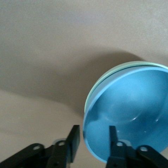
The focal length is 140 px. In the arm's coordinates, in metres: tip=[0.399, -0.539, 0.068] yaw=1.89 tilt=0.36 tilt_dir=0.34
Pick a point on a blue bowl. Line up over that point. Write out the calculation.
Blue bowl: at (143, 106)
Going straight down, the gripper lands at: (94, 135)
Offset right in the image ≈ 0.071 m
Offset up in the image ≈ 0.012 m
Image right, in the arm's axes = (cos(yaw), sin(yaw)) = (cos(1.89), sin(1.89)) = (-0.314, 0.949)
Image up, in the arm's axes = (-sin(yaw), cos(yaw)) = (-0.949, -0.314)
Move = offset right * image right + offset up * image up = 0.071 * (-0.314, 0.949) + 0.012 * (-0.949, -0.314) = (-0.034, 0.064) m
Target = tip + move = (0.399, -0.539) + (-0.034, 0.064) = (0.365, -0.475) m
Length of the move = sqrt((-0.034)^2 + 0.064^2) = 0.072 m
Already lined up (within 0.02 m)? 0.072 >= 0.02, so no
